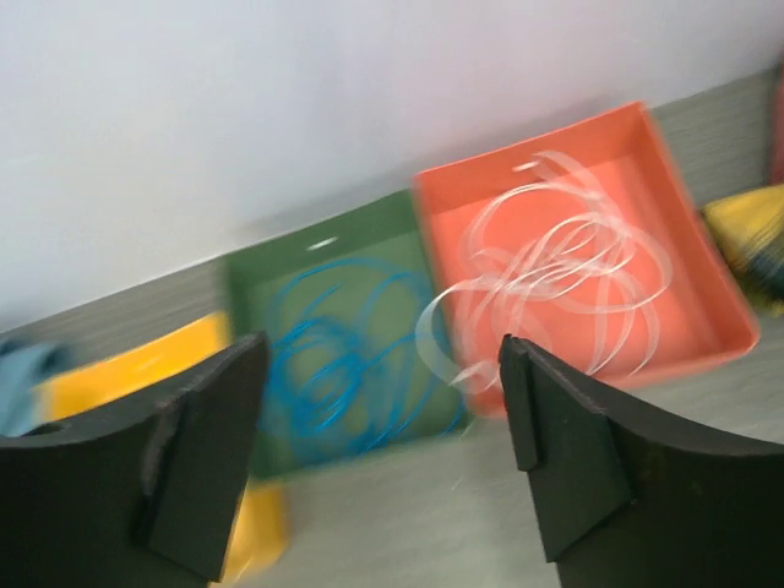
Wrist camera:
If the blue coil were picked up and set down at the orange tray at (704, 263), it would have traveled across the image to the right.
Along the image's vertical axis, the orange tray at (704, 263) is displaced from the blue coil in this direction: up.
